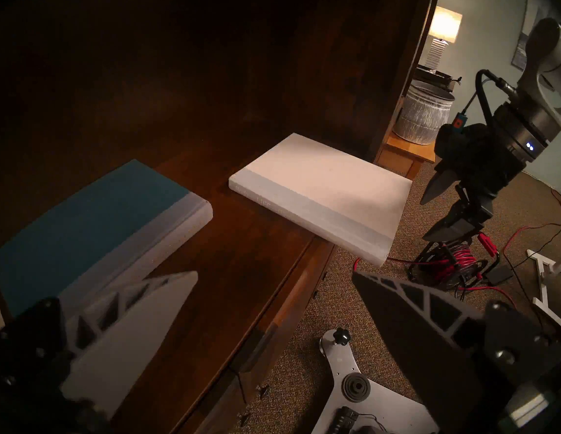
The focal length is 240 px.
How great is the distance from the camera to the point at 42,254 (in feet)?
0.69

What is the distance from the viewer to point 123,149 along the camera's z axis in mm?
312

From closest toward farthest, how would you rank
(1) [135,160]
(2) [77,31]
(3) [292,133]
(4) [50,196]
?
(2) [77,31] → (4) [50,196] → (1) [135,160] → (3) [292,133]

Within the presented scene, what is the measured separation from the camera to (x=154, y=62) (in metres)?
0.29

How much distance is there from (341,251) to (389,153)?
1.909 ft

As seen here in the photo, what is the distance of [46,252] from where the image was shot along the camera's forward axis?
0.694 ft

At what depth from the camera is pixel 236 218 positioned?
319 millimetres

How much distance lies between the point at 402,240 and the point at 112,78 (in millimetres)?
1471

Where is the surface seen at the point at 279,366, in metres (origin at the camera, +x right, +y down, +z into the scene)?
(-0.002, 0.564, 0.860)

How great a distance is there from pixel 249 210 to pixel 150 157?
0.19 metres

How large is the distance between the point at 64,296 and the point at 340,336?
0.81 m

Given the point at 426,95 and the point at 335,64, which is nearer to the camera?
the point at 335,64

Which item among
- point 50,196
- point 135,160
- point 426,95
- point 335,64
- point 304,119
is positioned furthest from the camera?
point 426,95

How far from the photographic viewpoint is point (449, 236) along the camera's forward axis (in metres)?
0.29

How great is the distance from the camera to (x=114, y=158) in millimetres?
306

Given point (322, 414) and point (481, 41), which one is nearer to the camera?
point (322, 414)

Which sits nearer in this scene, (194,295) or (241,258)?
(194,295)

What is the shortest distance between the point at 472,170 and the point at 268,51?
16.46 inches

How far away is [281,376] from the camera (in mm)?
837

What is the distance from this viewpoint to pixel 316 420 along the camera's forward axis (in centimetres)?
74.1

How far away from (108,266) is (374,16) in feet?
1.61

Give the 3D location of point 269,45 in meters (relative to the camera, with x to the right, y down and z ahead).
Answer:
(-0.020, -0.339, 0.431)

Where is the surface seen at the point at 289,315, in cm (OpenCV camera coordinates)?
(1.2, 12.4, 29.6)
